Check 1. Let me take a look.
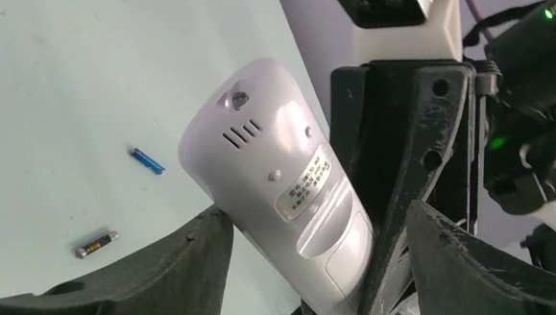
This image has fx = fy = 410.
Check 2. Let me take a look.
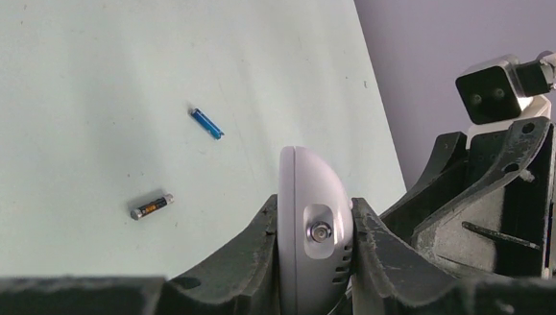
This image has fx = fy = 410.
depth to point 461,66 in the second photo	787mm
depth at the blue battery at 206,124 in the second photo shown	470mm
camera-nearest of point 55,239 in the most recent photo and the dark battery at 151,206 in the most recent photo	point 55,239 in the most recent photo
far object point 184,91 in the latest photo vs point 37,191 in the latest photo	point 184,91 in the latest photo
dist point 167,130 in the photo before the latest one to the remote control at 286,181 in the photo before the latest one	456mm
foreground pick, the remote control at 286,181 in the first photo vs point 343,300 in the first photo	the remote control at 286,181 in the first photo
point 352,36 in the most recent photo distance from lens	811mm
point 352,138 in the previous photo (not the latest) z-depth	206mm
